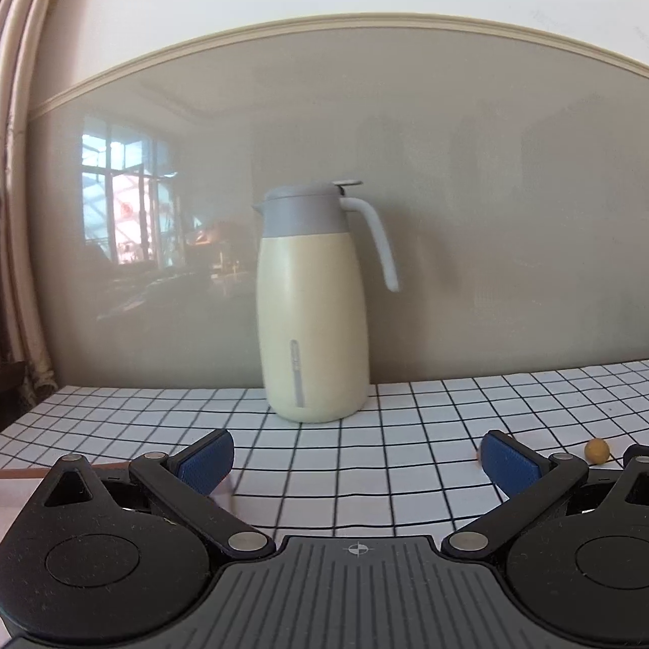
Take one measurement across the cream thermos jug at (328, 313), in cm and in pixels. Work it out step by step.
Real size ≈ 26.6 cm
Endpoints: (320, 182), (335, 419)
Size in the image = √((335 - 320)² + (419 - 182)²) = 237 px
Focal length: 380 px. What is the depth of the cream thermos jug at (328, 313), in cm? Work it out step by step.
Depth = focal length × real size / size in the image = 380 × 26.6 / 237 = 42.6 cm
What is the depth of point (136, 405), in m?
0.477
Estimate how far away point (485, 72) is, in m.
0.437
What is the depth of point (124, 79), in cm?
42.7
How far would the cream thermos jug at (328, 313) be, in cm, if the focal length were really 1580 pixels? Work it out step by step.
Depth = focal length × real size / size in the image = 1580 × 26.6 / 237 = 177.3 cm
